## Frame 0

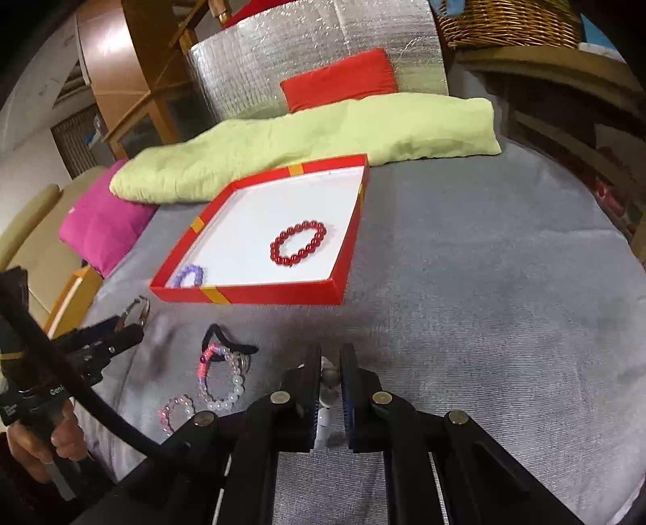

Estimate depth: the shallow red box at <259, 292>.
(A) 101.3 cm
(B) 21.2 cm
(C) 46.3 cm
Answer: (B)
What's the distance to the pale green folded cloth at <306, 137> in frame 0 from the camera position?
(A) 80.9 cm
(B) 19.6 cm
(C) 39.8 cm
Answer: (C)
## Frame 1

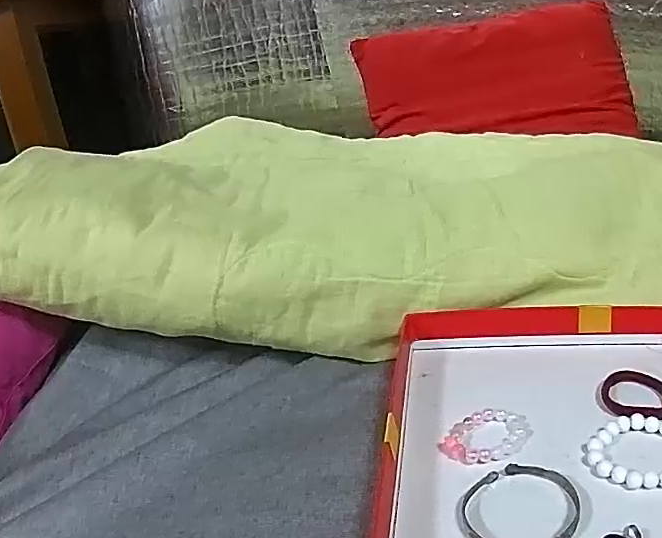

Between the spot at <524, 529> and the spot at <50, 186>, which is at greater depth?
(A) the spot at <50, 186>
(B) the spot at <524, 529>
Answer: (A)
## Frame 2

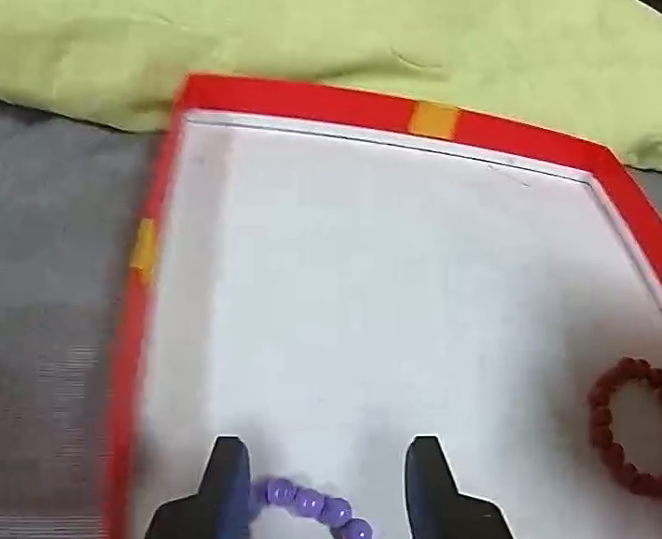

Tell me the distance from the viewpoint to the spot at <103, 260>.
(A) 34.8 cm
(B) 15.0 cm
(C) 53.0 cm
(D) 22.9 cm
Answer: (D)
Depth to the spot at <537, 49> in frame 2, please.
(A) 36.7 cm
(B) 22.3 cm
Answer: (A)
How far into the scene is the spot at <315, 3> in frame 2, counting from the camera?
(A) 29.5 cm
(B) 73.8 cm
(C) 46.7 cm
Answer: (A)
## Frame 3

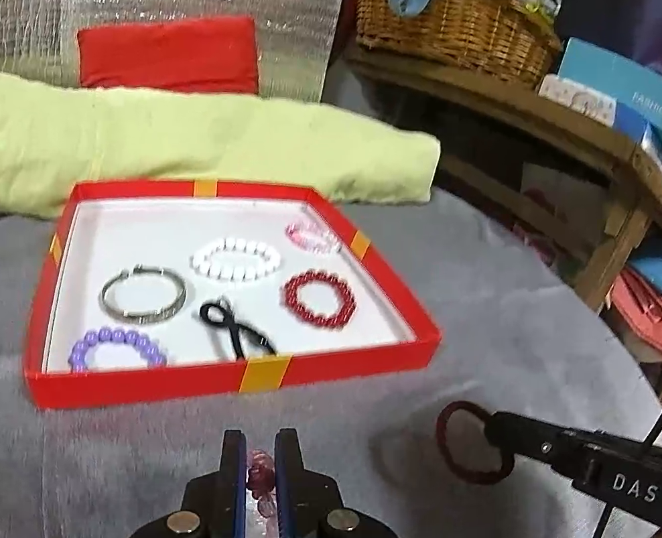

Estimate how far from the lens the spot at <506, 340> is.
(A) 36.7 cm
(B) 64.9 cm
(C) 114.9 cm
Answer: (A)
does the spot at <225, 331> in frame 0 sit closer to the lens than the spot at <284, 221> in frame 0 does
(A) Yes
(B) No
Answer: (A)
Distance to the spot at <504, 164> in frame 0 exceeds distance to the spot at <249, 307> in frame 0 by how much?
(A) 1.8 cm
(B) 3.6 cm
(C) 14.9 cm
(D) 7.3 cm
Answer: (D)
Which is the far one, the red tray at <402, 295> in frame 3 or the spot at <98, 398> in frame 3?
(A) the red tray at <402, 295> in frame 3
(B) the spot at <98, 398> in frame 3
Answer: (A)
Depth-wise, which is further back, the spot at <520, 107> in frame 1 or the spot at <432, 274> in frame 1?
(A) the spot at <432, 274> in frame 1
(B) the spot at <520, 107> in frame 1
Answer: (B)
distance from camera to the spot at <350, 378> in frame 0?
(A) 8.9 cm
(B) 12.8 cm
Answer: (A)
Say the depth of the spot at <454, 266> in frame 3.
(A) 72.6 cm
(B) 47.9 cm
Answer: (B)
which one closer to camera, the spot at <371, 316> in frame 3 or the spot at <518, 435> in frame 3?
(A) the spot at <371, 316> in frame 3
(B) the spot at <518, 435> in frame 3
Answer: (B)
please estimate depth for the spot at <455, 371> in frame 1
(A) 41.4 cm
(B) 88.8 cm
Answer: (A)
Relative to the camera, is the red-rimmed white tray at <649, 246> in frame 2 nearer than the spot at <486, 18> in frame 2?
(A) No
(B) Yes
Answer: (B)
